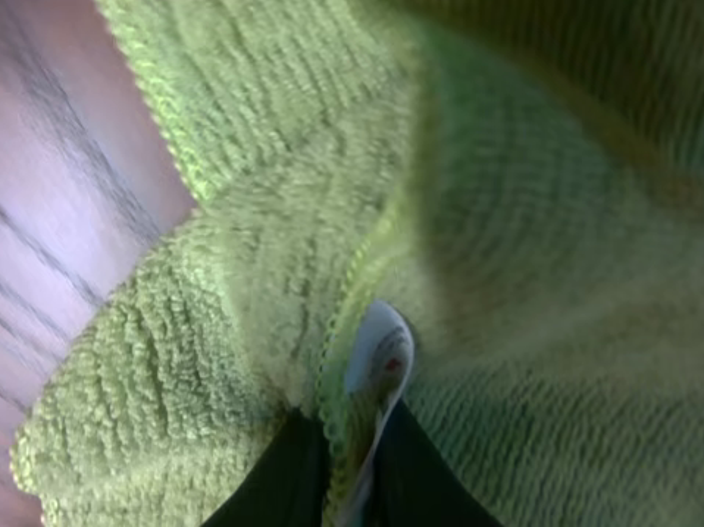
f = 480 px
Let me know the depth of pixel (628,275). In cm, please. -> 8.3 centimeters
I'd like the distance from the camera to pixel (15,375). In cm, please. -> 9.0 centimeters
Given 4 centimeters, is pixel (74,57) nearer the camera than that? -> nope
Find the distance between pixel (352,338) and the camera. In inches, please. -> 3.1 inches
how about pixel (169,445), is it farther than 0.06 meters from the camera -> yep
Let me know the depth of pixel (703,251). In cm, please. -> 8.3 centimeters
